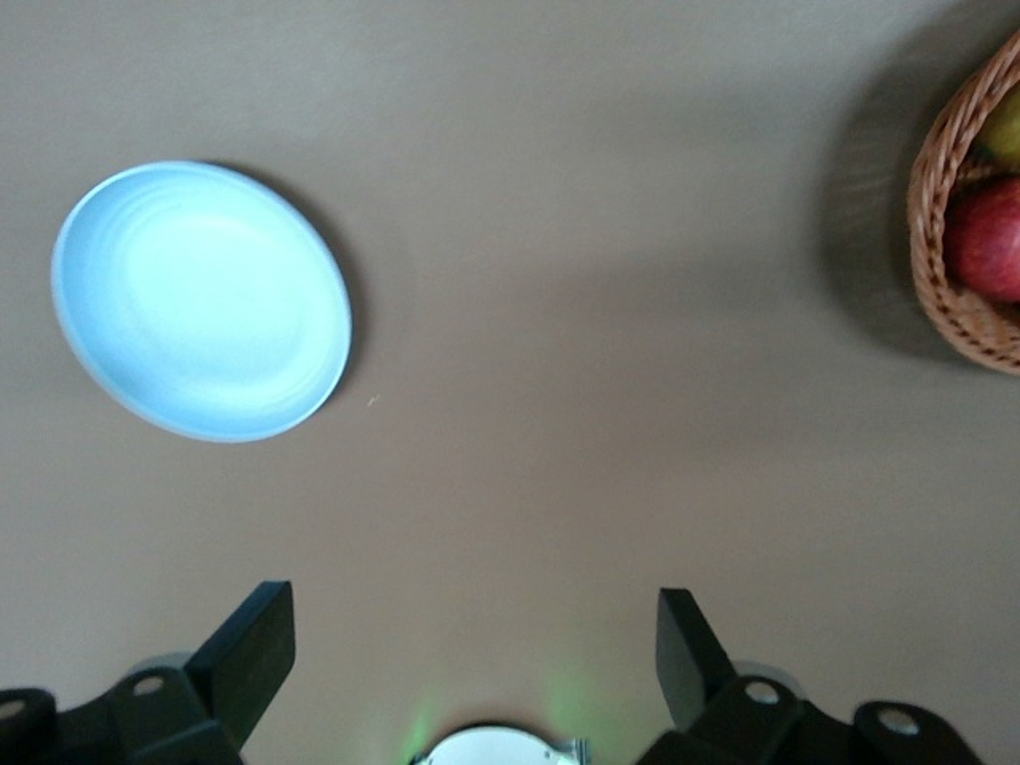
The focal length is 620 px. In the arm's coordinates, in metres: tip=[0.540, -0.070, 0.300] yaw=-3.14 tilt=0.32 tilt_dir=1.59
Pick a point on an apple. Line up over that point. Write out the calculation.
Apple: pixel (992, 239)
Going straight down, the gripper lands at: (496, 305)
Offset right in the picture ≈ 0.293 m
Offset up in the picture ≈ 0.055 m
Picture right, in the arm's axes = (cos(yaw), sin(yaw)) = (cos(-3.14), sin(-3.14)) = (-1.000, -0.002)
Picture up, in the arm's axes = (-sin(yaw), cos(yaw)) = (0.002, -1.000)
Move = offset right × picture right + offset up × picture up = 0.293 × (-1.000, -0.002) + 0.055 × (0.002, -1.000) = (-0.293, -0.056) m
Target = tip + move = (0.540, -0.070) + (-0.293, -0.056) = (0.247, -0.126) m
Distance to move = √((-0.293)² + (-0.056)²) = 0.298 m
Already lined up (within 0.02 m)? 0.298 ≥ 0.02, so no
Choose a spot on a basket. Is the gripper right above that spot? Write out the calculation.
Basket: pixel (955, 239)
Going straight down, the gripper lands at: (496, 305)
Offset right in the picture ≈ 0.284 m
Offset up in the picture ≈ 0.053 m
Picture right, in the arm's axes = (cos(yaw), sin(yaw)) = (cos(-3.14), sin(-3.14)) = (-1.000, -0.002)
Picture up, in the arm's axes = (-sin(yaw), cos(yaw)) = (0.002, -1.000)
Move = offset right × picture right + offset up × picture up = 0.284 × (-1.000, -0.002) + 0.053 × (0.002, -1.000) = (-0.284, -0.054) m
Target = tip + move = (0.540, -0.070) + (-0.284, -0.054) = (0.256, -0.124) m
Distance to move = √((-0.284)² + (-0.054)²) = 0.289 m
Lined up (within 0.02 m)? 0.289 ≥ 0.02, so no
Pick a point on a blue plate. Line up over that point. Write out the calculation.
Blue plate: pixel (200, 300)
Going straight down, the gripper lands at: (496, 305)
Offset right in the picture ≈ -0.211 m
Offset up in the picture ≈ 0.009 m
Picture right, in the arm's axes = (cos(yaw), sin(yaw)) = (cos(-3.14), sin(-3.14)) = (-1.000, -0.002)
Picture up, in the arm's axes = (-sin(yaw), cos(yaw)) = (0.002, -1.000)
Move = offset right × picture right + offset up × picture up = -0.211 × (-1.000, -0.002) + 0.009 × (0.002, -1.000) = (0.211, -0.009) m
Target = tip + move = (0.540, -0.070) + (0.211, -0.009) = (0.751, -0.079) m
Distance to move = √(0.211² + (-0.009)²) = 0.211 m
Already lined up (within 0.02 m)? 0.211 ≥ 0.02, so no
